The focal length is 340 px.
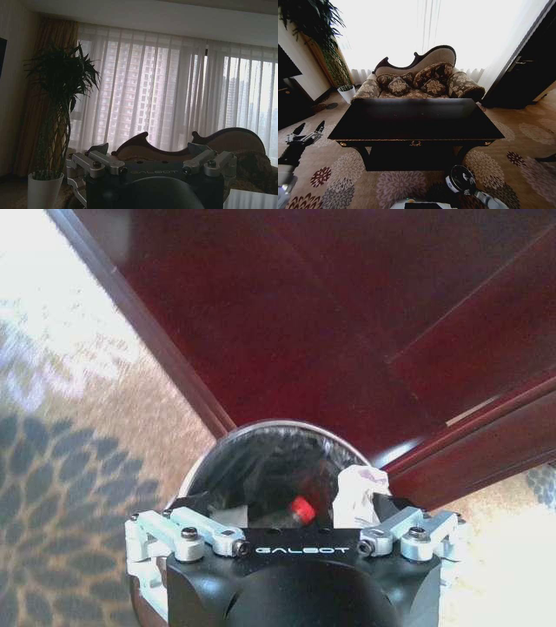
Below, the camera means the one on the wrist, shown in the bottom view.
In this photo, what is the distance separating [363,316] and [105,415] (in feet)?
1.794

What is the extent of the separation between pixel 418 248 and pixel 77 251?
61.8cm

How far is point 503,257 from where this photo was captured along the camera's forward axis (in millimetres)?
540

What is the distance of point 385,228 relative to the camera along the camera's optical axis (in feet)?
2.098

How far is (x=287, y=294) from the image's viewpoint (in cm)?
71.1

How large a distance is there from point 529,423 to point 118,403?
1.734 feet

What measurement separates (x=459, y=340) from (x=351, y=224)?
1.016 ft

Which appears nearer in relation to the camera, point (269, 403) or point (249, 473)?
point (249, 473)

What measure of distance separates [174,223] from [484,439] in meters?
0.660

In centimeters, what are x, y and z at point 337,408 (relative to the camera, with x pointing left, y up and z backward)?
(-11.5, 2.1, -62.5)

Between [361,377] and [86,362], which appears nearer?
[86,362]

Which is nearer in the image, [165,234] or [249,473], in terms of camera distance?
[249,473]

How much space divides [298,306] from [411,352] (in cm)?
25.2

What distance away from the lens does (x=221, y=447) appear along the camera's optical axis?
30.2 cm

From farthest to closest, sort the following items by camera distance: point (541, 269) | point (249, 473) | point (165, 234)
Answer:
1. point (165, 234)
2. point (541, 269)
3. point (249, 473)

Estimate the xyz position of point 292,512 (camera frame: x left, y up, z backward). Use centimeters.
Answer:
(-2.2, -11.6, -42.9)

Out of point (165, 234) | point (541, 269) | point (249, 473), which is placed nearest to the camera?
point (249, 473)

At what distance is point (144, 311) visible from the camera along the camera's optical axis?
54.7cm

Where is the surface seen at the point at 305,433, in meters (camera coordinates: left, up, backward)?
(-0.031, -0.013, -0.338)

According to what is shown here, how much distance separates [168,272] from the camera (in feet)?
1.973

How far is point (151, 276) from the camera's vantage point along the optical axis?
1.904 feet

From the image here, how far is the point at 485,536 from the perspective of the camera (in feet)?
2.420

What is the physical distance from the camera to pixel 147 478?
0.504m
